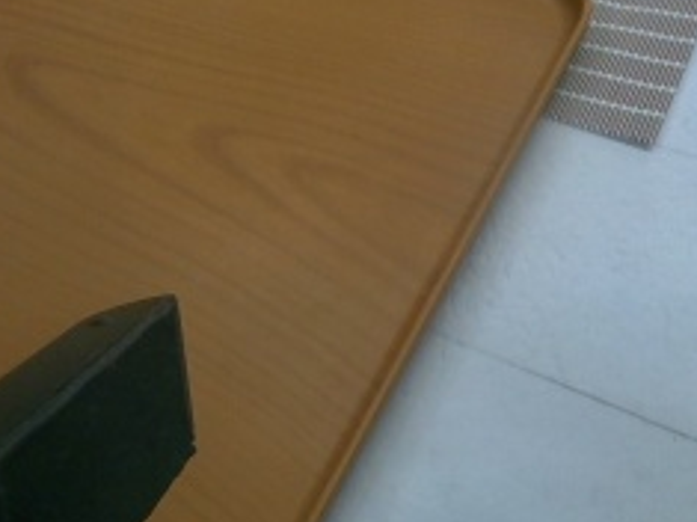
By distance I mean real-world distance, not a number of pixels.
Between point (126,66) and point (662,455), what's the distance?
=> 0.241 meters or so.
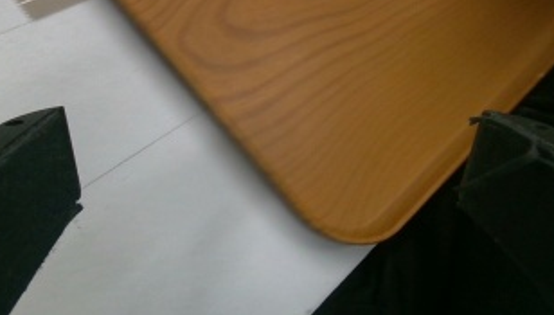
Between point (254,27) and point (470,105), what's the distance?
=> 0.141 meters or so.
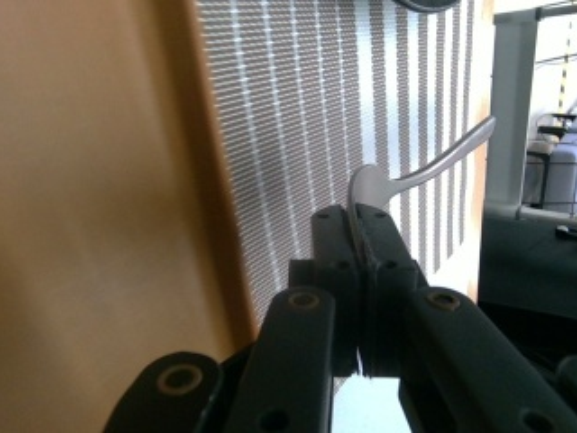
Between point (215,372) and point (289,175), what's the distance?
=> 0.092 meters or so.
